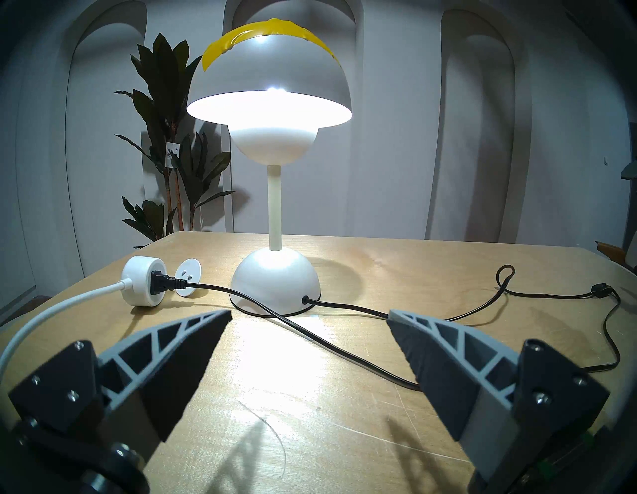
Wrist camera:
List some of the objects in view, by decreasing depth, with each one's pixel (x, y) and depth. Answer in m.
green potted plant: [191, 165], 1.236 m
green potted plant: [147, 219], 1.113 m
green potted plant: [166, 72], 0.935 m
white round disc: [190, 270], 0.316 m
black power cord: [160, 282], 0.256 m
white round power socket: [139, 269], 0.245 m
white table lamp: [273, 83], 0.176 m

